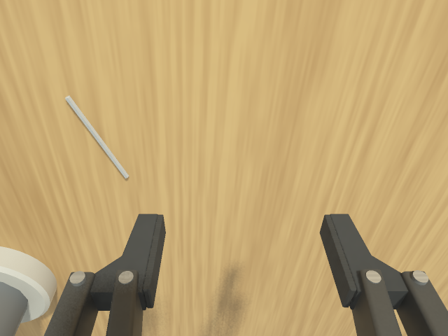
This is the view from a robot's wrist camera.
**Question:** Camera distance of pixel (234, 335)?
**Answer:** 37.5cm.

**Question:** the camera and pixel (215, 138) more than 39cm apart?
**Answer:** no

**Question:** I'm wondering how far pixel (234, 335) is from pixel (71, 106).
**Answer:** About 30.4cm apart.

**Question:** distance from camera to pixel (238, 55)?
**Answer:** Looks like 18.3cm.

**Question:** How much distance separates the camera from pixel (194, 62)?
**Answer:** Somewhere near 18.5cm.

